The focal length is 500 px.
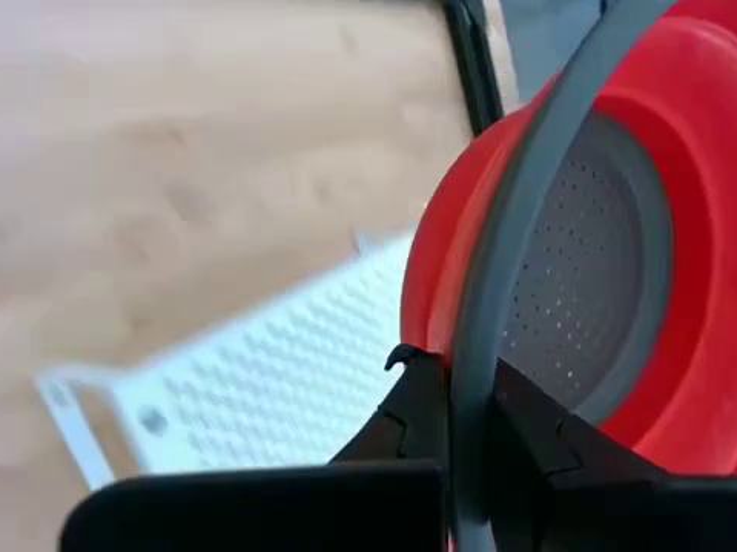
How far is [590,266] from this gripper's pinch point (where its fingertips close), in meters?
0.078

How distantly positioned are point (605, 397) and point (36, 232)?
34.8cm

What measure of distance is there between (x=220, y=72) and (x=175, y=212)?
130 millimetres

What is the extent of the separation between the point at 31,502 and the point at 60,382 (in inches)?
2.92

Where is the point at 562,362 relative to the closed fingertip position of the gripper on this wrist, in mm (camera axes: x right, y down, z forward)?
(45, 9, 53)

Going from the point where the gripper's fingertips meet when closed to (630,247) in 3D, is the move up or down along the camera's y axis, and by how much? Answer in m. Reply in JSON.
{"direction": "up", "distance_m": 0.030}

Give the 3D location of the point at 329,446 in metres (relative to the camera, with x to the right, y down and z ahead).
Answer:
(-0.024, 0.109, 0.319)

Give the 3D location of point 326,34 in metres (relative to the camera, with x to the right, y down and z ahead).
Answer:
(-0.043, -0.252, 0.524)

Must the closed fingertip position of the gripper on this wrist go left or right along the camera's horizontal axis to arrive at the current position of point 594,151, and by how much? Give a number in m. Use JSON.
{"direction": "right", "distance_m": 0.052}

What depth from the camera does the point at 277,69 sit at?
1.565 feet

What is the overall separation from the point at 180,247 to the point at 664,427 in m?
0.354

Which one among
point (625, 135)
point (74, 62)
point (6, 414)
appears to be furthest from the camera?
point (74, 62)

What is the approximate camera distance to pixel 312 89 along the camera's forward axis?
1.663ft

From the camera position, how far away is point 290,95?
0.487 metres

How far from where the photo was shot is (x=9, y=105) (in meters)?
0.330

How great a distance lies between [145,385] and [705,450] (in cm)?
23.7

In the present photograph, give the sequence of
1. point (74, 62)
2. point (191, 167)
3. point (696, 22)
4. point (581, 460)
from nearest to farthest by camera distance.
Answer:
point (581, 460) → point (696, 22) → point (74, 62) → point (191, 167)

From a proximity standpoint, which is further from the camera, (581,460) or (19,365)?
(19,365)

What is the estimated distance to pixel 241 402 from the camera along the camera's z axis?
278 mm

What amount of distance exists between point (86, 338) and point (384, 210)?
329 millimetres

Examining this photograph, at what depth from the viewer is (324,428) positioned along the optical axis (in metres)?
0.317

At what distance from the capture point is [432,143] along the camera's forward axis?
2.136ft

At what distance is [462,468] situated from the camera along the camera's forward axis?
85mm

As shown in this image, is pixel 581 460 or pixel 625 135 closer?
pixel 581 460

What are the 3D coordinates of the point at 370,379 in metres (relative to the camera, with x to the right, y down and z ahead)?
(0.003, 0.073, 0.351)

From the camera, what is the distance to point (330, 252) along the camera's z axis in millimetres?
516

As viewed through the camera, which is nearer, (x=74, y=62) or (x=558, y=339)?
(x=558, y=339)
